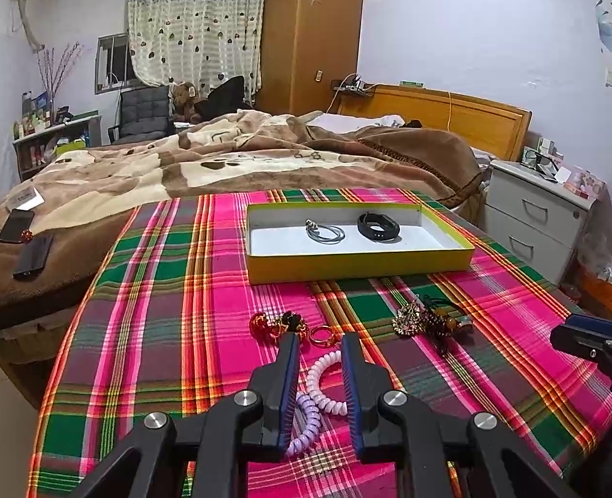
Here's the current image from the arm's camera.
[request] Quick one: depth of the surface at (x=425, y=154)? Answer in cm. Number only.
[reply] 101
[request] Tell me the distance from the viewpoint to the yellow box at (x=361, y=262). Answer in cm. Number only.
[reply] 31
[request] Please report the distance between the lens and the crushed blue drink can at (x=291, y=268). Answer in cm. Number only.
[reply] not in the image
[request] At what distance from the camera does the surface at (x=535, y=52) appear? Answer in cm. Number only.
[reply] 87
